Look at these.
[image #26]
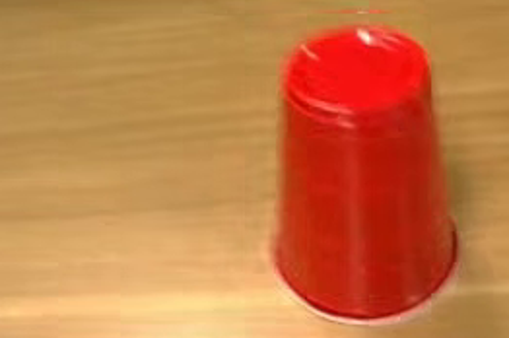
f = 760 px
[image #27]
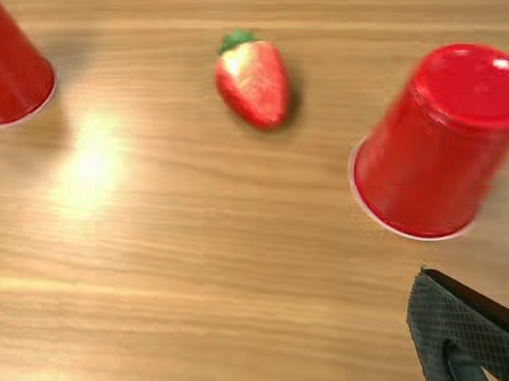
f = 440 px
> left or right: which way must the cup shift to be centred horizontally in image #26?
left
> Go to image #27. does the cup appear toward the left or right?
right
